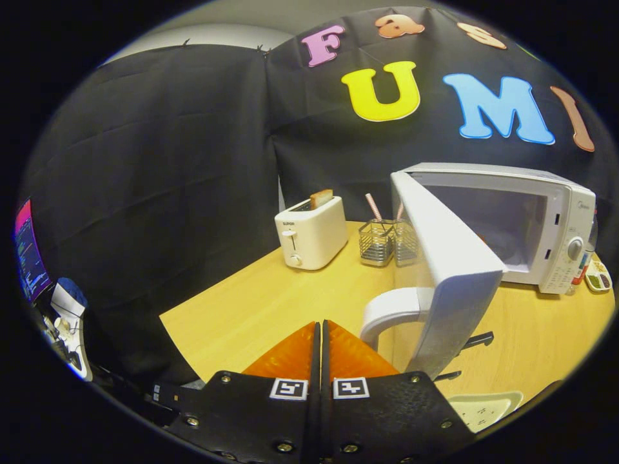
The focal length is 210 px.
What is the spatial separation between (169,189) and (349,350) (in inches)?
31.97

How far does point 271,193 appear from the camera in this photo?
0.98 metres

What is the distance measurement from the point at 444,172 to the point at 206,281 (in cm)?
88.9

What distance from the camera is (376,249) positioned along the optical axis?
0.47 meters

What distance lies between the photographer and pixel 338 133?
2.421 feet

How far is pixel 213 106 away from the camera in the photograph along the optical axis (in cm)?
68.2

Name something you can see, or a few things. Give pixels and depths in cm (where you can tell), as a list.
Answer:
- tabletop [267, 303]: 42.2 cm
- microwave [525, 219]

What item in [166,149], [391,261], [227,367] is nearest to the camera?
[227,367]

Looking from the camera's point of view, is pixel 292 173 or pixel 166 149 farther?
pixel 292 173

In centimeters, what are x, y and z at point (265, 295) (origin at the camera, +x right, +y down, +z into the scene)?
(-10.0, 16.3, 45.2)

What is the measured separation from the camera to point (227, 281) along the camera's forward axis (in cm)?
54.6

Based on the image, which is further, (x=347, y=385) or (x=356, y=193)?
(x=356, y=193)

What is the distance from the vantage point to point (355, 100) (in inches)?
25.16

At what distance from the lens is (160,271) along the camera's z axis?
64.0 centimetres

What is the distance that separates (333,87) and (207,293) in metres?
0.95

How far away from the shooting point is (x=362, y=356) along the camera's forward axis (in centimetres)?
8.9

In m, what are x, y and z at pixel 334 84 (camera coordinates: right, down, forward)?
(0.085, -0.697, 0.658)

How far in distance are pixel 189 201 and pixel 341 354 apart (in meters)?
0.81
